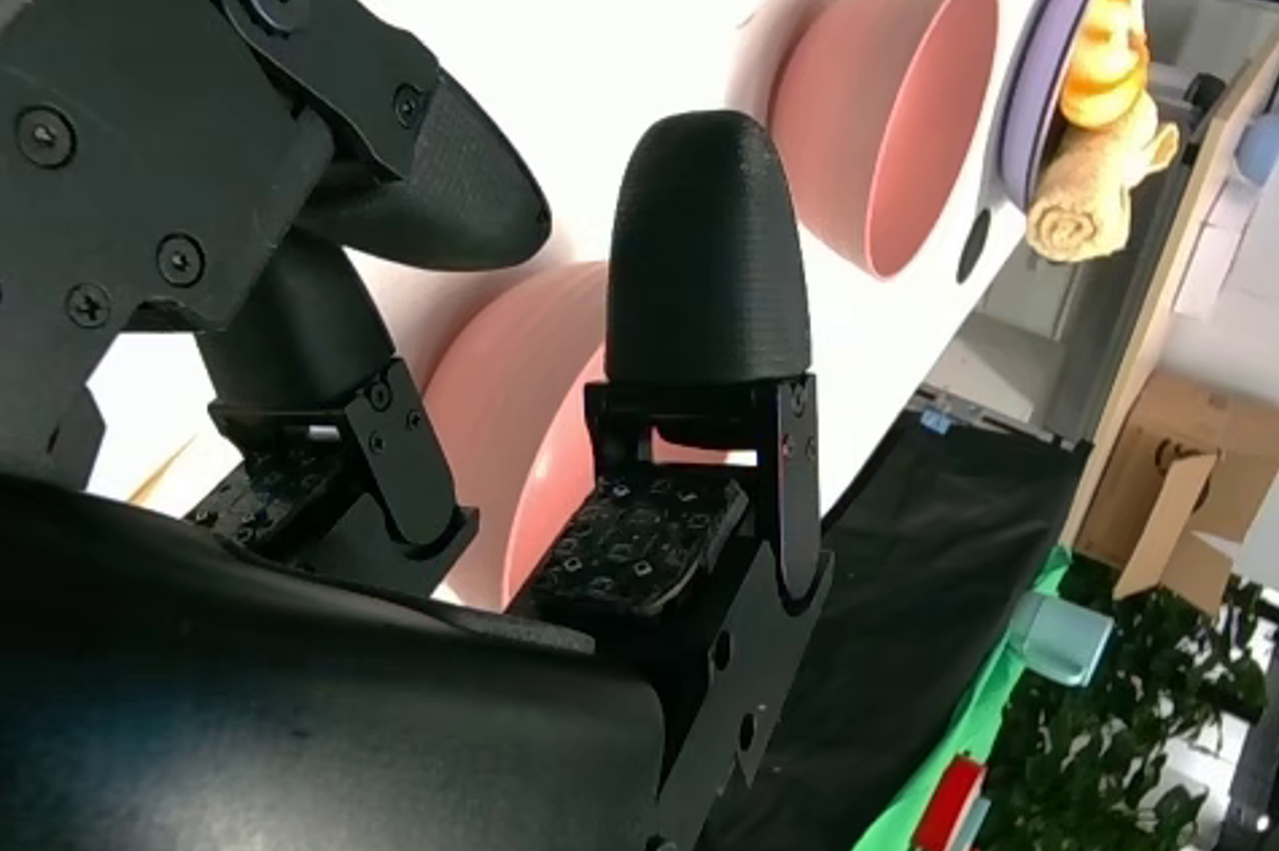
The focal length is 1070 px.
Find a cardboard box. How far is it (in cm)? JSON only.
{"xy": [1199, 459], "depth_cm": 199.2}
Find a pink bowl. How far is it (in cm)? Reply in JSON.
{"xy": [881, 84], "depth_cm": 37.3}
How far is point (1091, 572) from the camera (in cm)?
226.5
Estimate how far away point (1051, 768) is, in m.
3.590
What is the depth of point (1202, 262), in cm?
197.8
